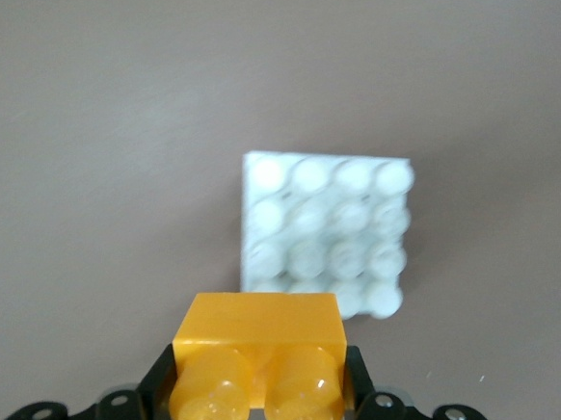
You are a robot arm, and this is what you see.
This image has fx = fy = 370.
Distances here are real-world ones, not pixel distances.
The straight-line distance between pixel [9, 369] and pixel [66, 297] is 7.2 centimeters.
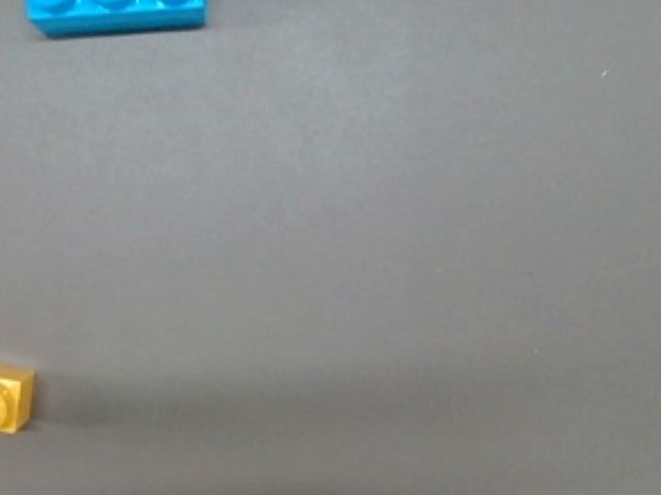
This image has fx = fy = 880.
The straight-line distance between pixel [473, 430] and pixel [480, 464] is 2.2 centimeters.
